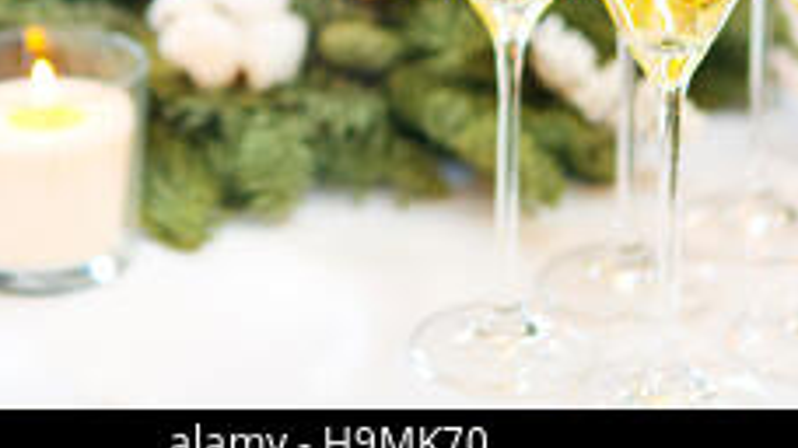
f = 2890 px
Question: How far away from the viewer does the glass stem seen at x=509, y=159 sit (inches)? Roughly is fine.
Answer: By my estimate, the glass stem seen at x=509, y=159 is 33 inches from the camera.

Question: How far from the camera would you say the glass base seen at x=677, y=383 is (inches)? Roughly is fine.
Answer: The glass base seen at x=677, y=383 sits 33 inches from the camera.

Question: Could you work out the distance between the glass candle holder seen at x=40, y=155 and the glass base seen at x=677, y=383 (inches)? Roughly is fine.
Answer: The direct distance between the glass candle holder seen at x=40, y=155 and the glass base seen at x=677, y=383 works out to 8 inches.

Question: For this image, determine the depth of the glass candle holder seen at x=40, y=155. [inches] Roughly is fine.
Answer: Relative to the camera, the glass candle holder seen at x=40, y=155 sits at a depth of 35 inches.

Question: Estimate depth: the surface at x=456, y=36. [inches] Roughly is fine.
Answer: Along the camera's viewing axis, the surface at x=456, y=36 is 38 inches out.

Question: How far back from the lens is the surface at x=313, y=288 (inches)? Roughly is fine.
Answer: The z-distance from the camera to the surface at x=313, y=288 is 35 inches.

